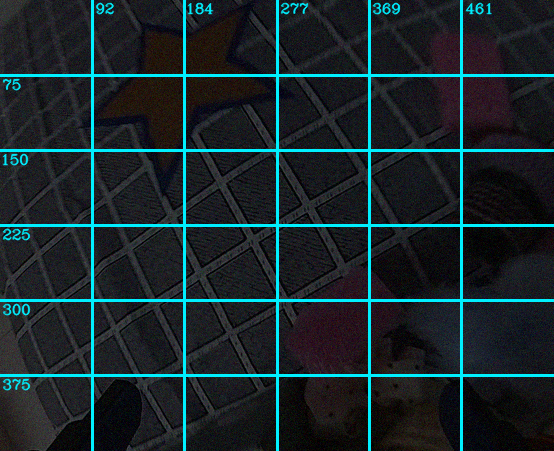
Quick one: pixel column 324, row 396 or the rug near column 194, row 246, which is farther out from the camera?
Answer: the rug near column 194, row 246
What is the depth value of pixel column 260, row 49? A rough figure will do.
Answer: approx. 25 centimetres
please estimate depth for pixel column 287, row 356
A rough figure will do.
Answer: approx. 21 centimetres
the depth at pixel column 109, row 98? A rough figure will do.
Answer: approx. 27 centimetres
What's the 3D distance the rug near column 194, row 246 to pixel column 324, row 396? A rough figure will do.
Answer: approx. 13 centimetres
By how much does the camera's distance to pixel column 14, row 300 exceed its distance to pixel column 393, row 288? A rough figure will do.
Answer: approx. 4 centimetres
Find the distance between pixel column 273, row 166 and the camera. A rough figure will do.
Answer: approx. 23 centimetres
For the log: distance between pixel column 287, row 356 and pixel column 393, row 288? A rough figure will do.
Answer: approx. 8 centimetres
